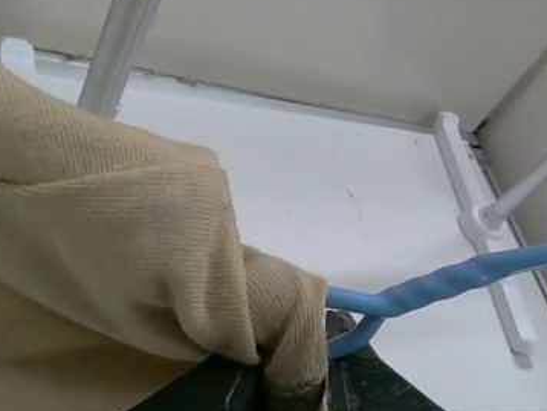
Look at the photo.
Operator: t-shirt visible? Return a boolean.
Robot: True
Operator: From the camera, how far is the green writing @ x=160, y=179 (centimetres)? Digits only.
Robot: Not in view
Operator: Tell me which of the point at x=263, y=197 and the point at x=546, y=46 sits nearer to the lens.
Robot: point at x=263, y=197
